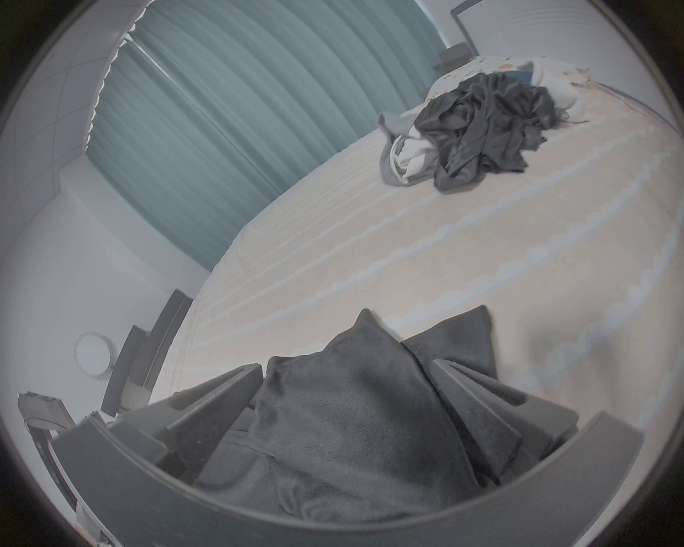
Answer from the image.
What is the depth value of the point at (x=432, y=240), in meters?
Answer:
0.188 meters
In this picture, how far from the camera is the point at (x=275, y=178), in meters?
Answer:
1.365 meters
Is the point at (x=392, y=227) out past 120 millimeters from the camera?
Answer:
yes
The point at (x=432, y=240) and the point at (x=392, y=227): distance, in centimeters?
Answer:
6.6 centimeters
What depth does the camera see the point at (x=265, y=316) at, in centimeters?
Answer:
29.9 centimeters
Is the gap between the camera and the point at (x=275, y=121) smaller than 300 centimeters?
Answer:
yes
